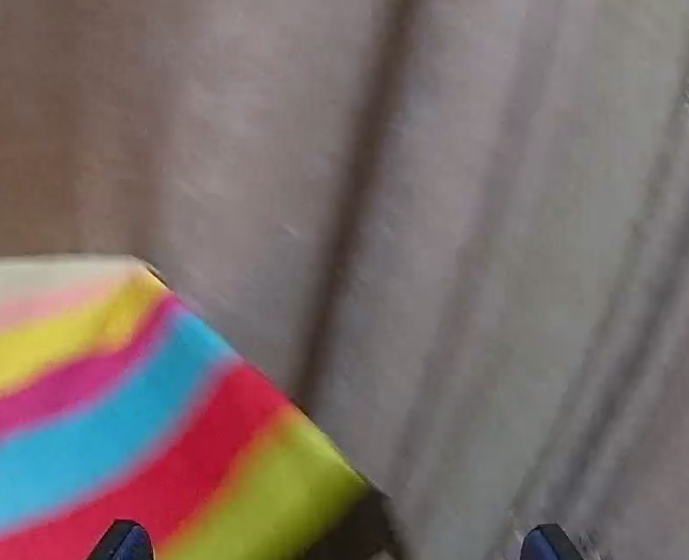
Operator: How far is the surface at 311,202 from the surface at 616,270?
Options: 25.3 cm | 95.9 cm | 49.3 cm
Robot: 49.3 cm
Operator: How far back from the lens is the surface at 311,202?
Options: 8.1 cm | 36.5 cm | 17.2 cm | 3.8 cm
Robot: 36.5 cm
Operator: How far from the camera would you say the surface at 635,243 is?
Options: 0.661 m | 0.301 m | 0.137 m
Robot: 0.661 m
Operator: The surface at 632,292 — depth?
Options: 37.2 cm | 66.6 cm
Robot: 66.6 cm
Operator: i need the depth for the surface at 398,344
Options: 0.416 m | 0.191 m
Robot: 0.416 m
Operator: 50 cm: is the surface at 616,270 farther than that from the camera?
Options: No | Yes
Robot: Yes
